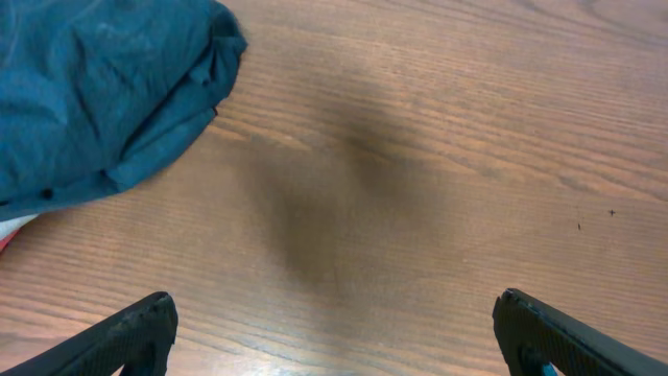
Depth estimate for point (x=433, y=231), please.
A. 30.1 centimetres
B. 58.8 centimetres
A

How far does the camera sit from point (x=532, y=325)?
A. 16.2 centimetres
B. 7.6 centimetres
B

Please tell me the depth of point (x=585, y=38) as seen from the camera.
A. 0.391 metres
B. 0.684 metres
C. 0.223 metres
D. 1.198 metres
A

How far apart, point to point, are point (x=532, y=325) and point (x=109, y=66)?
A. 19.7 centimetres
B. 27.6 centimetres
B

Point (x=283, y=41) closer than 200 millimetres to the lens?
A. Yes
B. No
B

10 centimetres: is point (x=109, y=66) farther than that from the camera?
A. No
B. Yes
B

